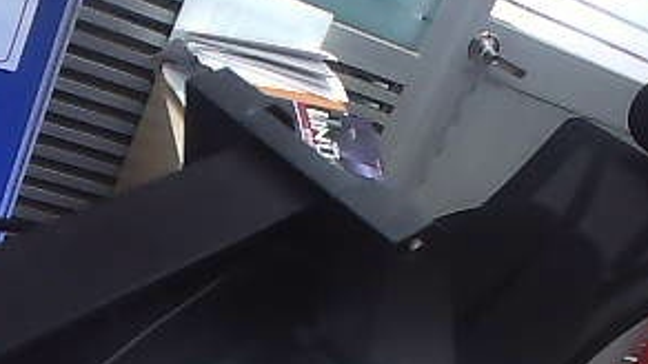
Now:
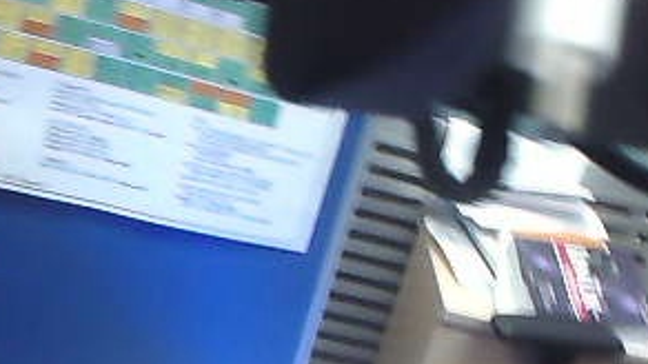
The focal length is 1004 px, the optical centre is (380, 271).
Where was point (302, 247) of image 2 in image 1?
[11, 63]
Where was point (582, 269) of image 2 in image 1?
[321, 130]
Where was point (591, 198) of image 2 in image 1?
[333, 59]
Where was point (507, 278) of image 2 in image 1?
hidden
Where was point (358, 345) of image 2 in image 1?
[86, 196]
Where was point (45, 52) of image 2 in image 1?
out of view
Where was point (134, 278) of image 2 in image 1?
out of view
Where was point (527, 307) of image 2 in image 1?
hidden
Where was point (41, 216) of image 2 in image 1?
out of view
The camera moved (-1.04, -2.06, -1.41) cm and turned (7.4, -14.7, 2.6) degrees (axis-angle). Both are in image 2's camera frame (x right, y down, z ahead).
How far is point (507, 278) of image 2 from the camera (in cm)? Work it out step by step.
Match in image 1: hidden, so can't triangulate
Depth by eye ~ 177.8 cm
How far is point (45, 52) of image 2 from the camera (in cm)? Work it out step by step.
Match in image 1: out of view, so can't triangulate
Depth by eye ~ 65.0 cm
